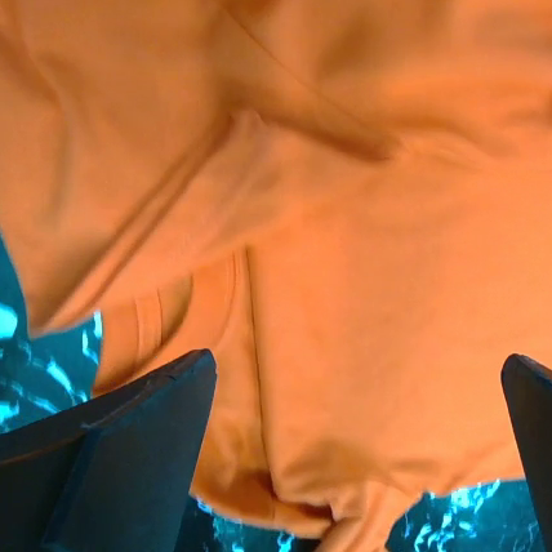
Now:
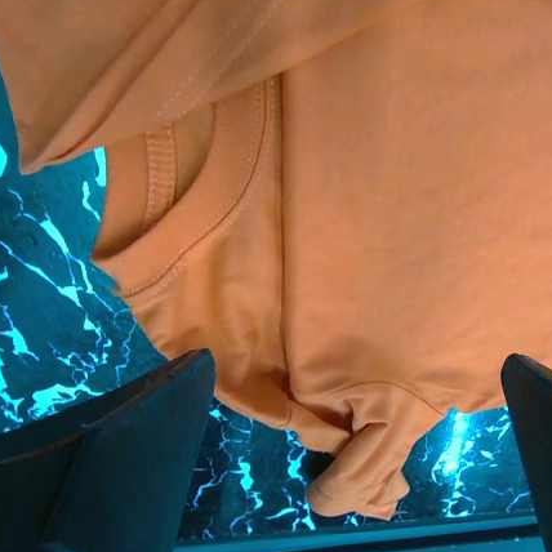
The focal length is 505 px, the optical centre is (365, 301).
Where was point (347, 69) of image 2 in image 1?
[303, 234]
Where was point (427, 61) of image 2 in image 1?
[372, 221]
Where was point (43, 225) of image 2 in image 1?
[49, 370]
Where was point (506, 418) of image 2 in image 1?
[478, 494]
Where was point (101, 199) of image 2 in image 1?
[98, 347]
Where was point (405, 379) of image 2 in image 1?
[379, 471]
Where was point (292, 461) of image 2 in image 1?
[282, 544]
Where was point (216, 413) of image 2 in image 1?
[207, 510]
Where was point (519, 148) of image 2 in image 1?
[461, 278]
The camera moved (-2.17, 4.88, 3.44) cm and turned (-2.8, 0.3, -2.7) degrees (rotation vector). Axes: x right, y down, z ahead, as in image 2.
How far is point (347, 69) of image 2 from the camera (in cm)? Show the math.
Same point in image 1: (303, 234)
Lens distortion: small
With the camera's turn undone = (303, 234) rotated by (2.8, -0.3, 2.7) degrees = (304, 206)
Disparity in y = 206 - 69 = 137 px
Pixels from centre = 206 - 301 = -95 px
Depth = (focal length × move down - pixels from centre × move ahead) / disparity = (505 × 4.88 - (-95) × 3.44) / 137 = (2464.4 - (-326.8)) / 137 = 2791.2 / 137 = 20.4 cm
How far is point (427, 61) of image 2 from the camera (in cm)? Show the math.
Same point in image 1: (372, 221)
Lens distortion: small
With the camera's turn undone = (372, 221) rotated by (2.8, -0.3, 2.7) degrees = (374, 196)
Disparity in y = 196 - 61 = 135 px
Pixels from centre = 196 - 301 = -105 px
Depth = (focal length × move down - pixels from centre × move ahead) / disparity = (505 × 4.88 - (-105) × 3.44) / 135 = (2464.4 - (-361.2)) / 135 = 2825.6 / 135 = 20.9 cm
